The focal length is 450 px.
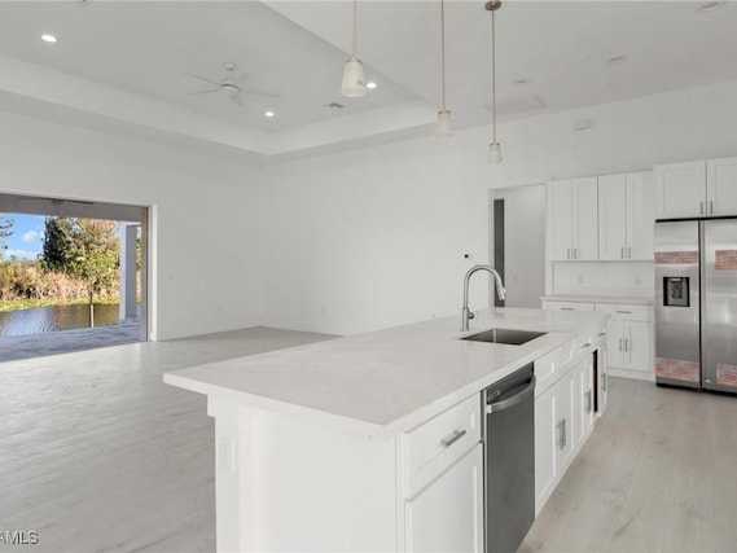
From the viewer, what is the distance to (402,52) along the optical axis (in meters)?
4.07

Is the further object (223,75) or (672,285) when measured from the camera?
(223,75)

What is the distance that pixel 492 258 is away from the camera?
6.54 meters

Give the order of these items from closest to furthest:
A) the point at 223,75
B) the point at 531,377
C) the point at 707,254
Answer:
the point at 531,377 < the point at 707,254 < the point at 223,75

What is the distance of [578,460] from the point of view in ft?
9.78

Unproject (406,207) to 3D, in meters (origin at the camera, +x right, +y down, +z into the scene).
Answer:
(0.60, -1.09, 7.25)

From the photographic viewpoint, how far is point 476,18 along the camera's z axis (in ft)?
11.6

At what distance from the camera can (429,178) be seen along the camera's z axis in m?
6.98

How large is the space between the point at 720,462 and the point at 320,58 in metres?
5.08

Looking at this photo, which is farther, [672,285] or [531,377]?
[672,285]

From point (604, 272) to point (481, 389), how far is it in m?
4.80

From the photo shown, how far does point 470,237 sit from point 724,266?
2963 mm

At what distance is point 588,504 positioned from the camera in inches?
95.9

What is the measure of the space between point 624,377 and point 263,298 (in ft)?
21.3

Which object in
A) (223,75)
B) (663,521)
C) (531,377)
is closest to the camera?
(531,377)

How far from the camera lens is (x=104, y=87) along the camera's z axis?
19.3 feet

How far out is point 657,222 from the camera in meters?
4.74

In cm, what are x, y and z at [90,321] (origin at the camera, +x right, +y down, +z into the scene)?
(-487, 79, 787)

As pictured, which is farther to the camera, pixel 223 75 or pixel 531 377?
pixel 223 75

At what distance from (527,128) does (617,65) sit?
166 cm

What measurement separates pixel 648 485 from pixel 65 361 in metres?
6.49

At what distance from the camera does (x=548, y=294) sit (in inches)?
229

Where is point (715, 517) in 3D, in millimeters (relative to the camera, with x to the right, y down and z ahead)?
(1752, 1217, 2317)
